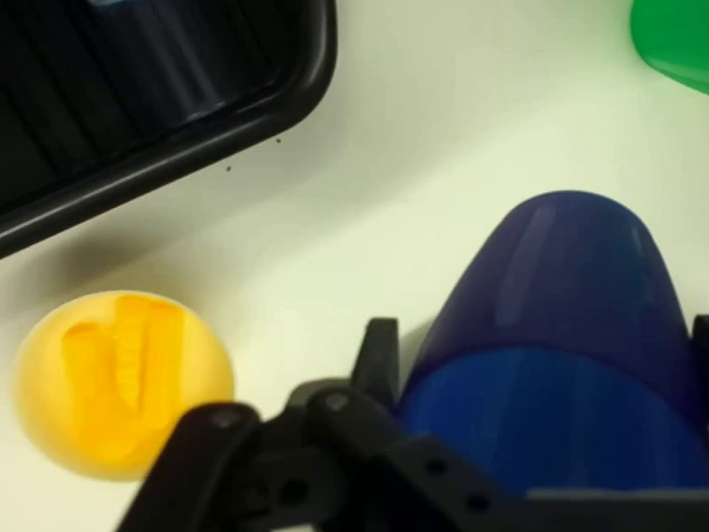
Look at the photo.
The distance between the lens and the cup at 556,354 is 0.128 meters.
Comparing pixel 528,148 with pixel 663,403, the object at greater depth is pixel 528,148.
Pixel 96,323 appears at a camera distance of 0.273 meters.
The distance between the lens and pixel 228,290 is 0.302 meters.
Along the camera's viewing axis, pixel 194,177 is 0.285 meters out.
As for pixel 121,133 and pixel 71,520, the farther away is pixel 71,520.
